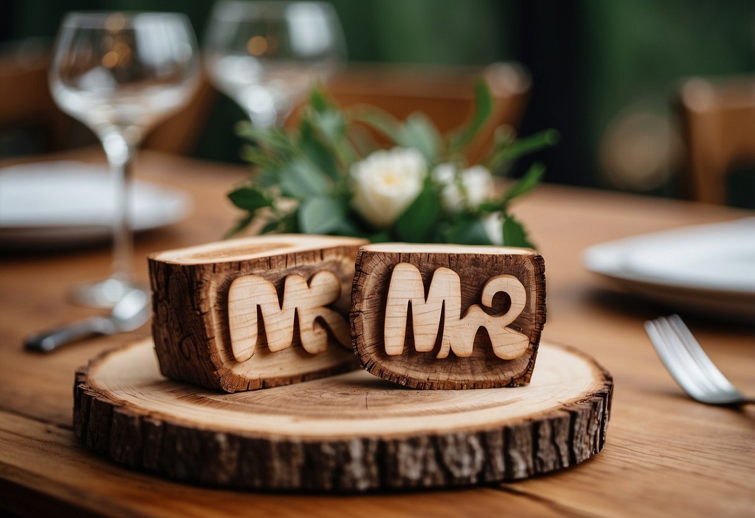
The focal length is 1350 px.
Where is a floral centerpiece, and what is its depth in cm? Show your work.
Location: (385, 180)
Edges: (238, 187), (537, 182)
Span in pixels = sqrt((537 - 238)^2 + (187 - 182)^2) = 299 px
Real span: about 18.2 cm
Distance from the camera = focal length * real span / span in pixels = 1350 * 18.2 / 299 = 82.2 cm
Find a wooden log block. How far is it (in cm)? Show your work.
Location: (341, 425)
Edges: (77, 425), (605, 429)
Span in pixels = sqrt((605 - 77)^2 + (429 - 425)^2) = 528 px
Real span: about 24.6 cm
Distance from the camera = focal length * real span / span in pixels = 1350 * 24.6 / 528 = 62.9 cm
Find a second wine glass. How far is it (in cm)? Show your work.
Location: (122, 103)
Edges: (106, 307), (129, 14)
Span in pixels = sqrt((129 - 106)^2 + (307 - 14)^2) = 294 px
Real span: about 19.7 cm
Distance from the camera = focal length * real span / span in pixels = 1350 * 19.7 / 294 = 90.5 cm
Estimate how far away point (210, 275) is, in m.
0.660
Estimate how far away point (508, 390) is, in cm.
67.7
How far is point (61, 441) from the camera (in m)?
0.666
